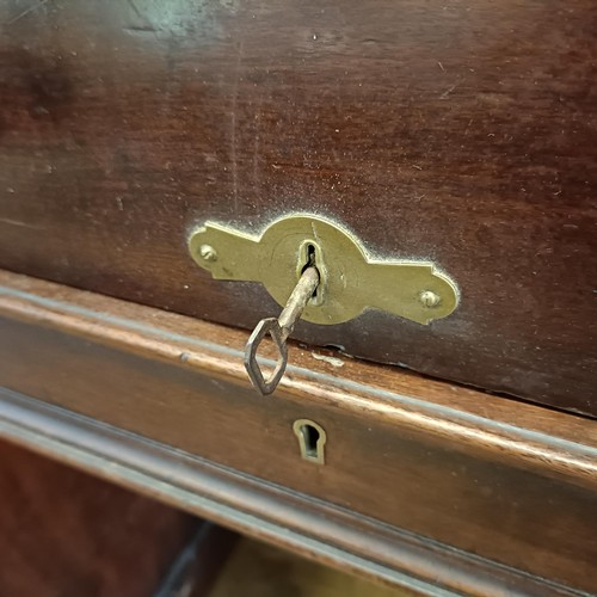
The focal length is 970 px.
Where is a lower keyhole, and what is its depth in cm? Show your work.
Position in the image: (311, 439)
Edge pixels: (302, 419), (320, 463)
Apparent span = √((320 − 302)² + (463 − 419)²) = 48 px
Actual span ≈ 2.0 cm
Depth = focal length × actual span / apparent span = 970 × 2.0 / 48 = 40.4 cm
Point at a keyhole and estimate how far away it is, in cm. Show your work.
Position in the image: (313, 262)
Edge pixels: (307, 240), (320, 303)
Apparent span = √((320 − 307)² + (303 − 240)²) = 64 px
Actual span ≈ 2.4 cm
Depth = focal length × actual span / apparent span = 970 × 2.4 / 64 = 36.4 cm
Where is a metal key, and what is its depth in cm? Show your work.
Position in the image: (279, 332)
Edge pixels: (253, 385), (313, 266)
Apparent span = √((313 − 253)² + (385 − 266)²) = 133 px
Actual span ≈ 4.7 cm
Depth = focal length × actual span / apparent span = 970 × 4.7 / 133 = 34.3 cm
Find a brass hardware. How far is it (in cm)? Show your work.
Position in the image: (332, 266)
Edge pixels: (189, 240), (456, 300)
Apparent span = √((456 − 189)² + (300 − 240)²) = 274 px
Actual span ≈ 10.2 cm
Depth = focal length × actual span / apparent span = 970 × 10.2 / 274 = 36.1 cm
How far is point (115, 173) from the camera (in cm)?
37.9
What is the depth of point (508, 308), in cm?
34.0
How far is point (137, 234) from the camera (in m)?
0.395
